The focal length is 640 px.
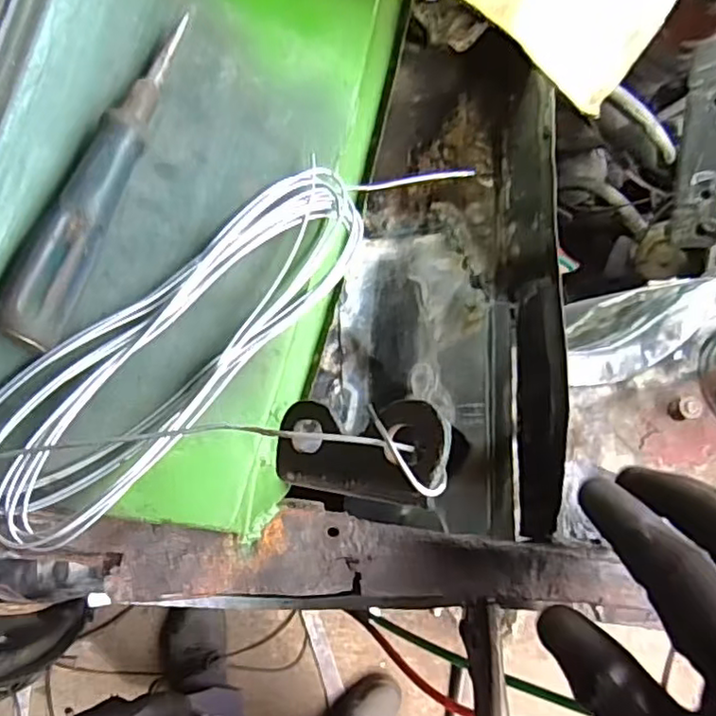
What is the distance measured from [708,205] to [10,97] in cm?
54.5

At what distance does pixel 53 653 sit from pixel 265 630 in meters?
0.811

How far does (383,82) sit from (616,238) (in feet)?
1.786

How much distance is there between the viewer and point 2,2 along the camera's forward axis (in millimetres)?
265

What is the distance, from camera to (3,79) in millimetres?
265

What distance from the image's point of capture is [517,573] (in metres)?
0.344

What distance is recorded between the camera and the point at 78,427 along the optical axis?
10.45 inches

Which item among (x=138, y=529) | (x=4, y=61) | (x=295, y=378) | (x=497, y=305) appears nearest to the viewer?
(x=4, y=61)

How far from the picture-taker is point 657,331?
17.39 inches

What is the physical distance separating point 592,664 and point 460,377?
8.57 inches

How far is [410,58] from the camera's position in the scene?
456 mm

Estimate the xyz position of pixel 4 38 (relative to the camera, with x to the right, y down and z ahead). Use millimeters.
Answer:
(-143, -125, 265)

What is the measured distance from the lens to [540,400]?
38.6cm

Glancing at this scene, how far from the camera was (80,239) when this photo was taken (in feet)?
0.853

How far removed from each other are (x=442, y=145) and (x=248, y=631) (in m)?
1.071

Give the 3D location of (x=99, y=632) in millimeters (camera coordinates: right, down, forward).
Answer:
(-526, 557, 1164)

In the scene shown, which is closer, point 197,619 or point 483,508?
point 483,508

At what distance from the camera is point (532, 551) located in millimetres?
344

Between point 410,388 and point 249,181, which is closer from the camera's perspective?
point 249,181

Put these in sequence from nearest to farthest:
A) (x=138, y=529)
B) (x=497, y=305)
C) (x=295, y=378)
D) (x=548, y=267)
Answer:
(x=138, y=529) → (x=295, y=378) → (x=548, y=267) → (x=497, y=305)

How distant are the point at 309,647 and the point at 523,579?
1.050m

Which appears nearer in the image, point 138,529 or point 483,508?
point 138,529

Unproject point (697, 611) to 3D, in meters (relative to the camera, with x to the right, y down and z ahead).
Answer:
(0.120, 0.093, 0.234)
